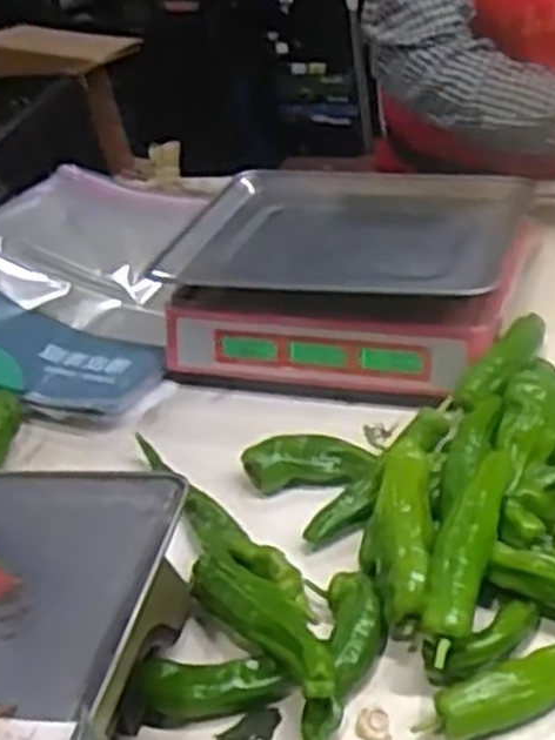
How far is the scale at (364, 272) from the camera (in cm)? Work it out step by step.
Edge pixels: (146, 274), (516, 284)
Actual size ≈ 36.6 cm
Size in pixels = √((516 − 146)² + (284 − 274)²) = 370 px
Focal length ≈ 940 px
Depth = focal length × actual size ÷ size in pixels = 940 × 36.6 ÷ 370 = 93.0 cm
